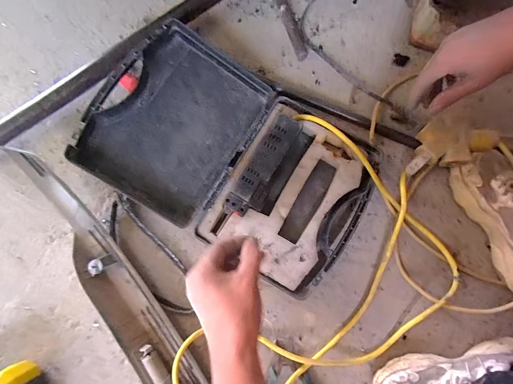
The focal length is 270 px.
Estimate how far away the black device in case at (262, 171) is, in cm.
44.7
